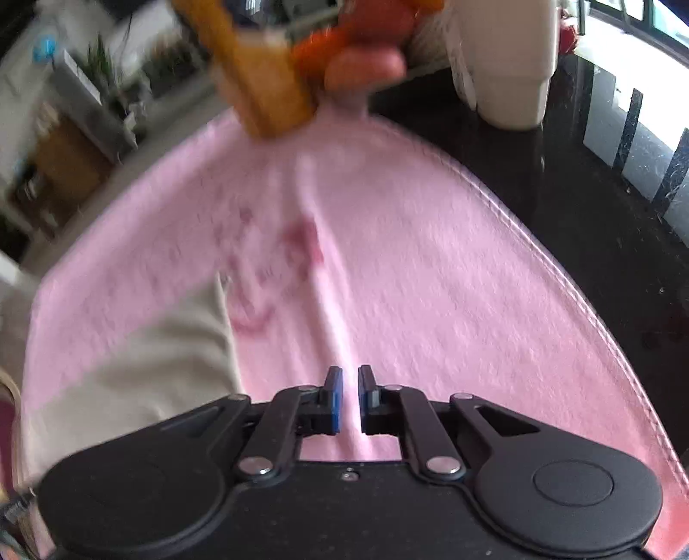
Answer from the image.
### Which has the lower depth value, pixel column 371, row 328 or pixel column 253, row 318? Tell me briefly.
Pixel column 371, row 328, by the look of it.

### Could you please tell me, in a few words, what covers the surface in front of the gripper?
A pink cloth

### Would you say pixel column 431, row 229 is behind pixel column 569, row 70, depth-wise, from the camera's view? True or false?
false

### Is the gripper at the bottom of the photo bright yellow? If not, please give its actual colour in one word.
Black

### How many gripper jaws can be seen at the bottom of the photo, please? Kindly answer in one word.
Two

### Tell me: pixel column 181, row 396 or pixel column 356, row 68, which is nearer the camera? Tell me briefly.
Should be pixel column 181, row 396.

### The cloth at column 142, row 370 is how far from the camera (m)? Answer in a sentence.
The cloth at column 142, row 370 sits about 0.221 m away.

